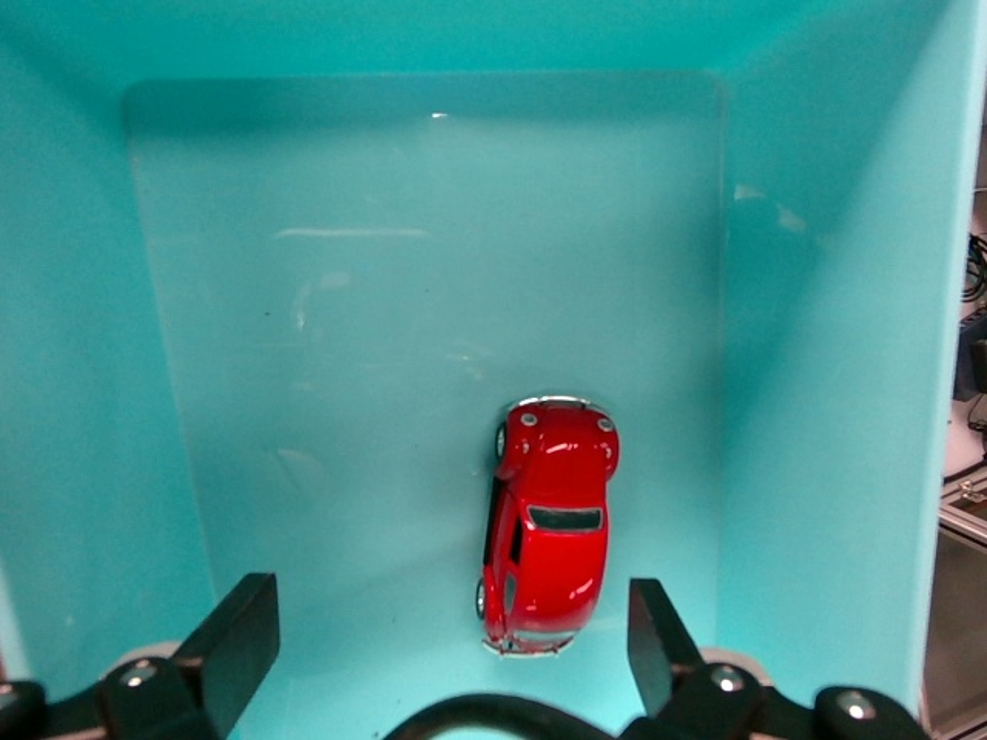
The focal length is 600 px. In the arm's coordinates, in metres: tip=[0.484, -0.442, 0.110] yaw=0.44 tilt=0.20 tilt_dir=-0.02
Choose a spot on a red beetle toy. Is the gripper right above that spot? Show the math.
Red beetle toy: at (557, 450)
Spot straight below the gripper: (432, 480)
Gap right in the picture ≈ 0.044 m
Gap up in the picture ≈ 0.019 m
Picture right, in the arm's axes = (cos(yaw), sin(yaw)) = (cos(0.44), sin(0.44)) = (0.905, 0.426)
Picture up, in the arm's axes = (-sin(yaw), cos(yaw)) = (-0.426, 0.905)
Move = gap right × picture right + gap up × picture up = 0.044 × (0.905, 0.426) + 0.019 × (-0.426, 0.905) = (0.032, 0.036) m
New position = tip + move = (0.484, -0.442) + (0.032, 0.036) = (0.516, -0.406) m
Length of the move = √(0.032² + 0.036²) = 0.048 m
Lined up (within 0.02 m)? 0.048 ≥ 0.02, so no
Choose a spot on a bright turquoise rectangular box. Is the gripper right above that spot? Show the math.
Bright turquoise rectangular box: at (313, 232)
Spot straight below the gripper: (432, 480)
Gap right in the picture ≈ -0.039 m
Gap up in the picture ≈ 0.098 m
Picture right, in the arm's axes = (cos(yaw), sin(yaw)) = (cos(0.44), sin(0.44)) = (0.905, 0.426)
Picture up, in the arm's axes = (-sin(yaw), cos(yaw)) = (-0.426, 0.905)
Move = gap right × picture right + gap up × picture up = -0.039 × (0.905, 0.426) + 0.098 × (-0.426, 0.905) = (-0.077, 0.072) m
New position = tip + move = (0.484, -0.442) + (-0.077, 0.072) = (0.407, -0.370) m
Length of the move = √((-0.077)² + 0.072²) = 0.105 m
Lined up (within 0.02 m)? 0.105 ≥ 0.02, so no
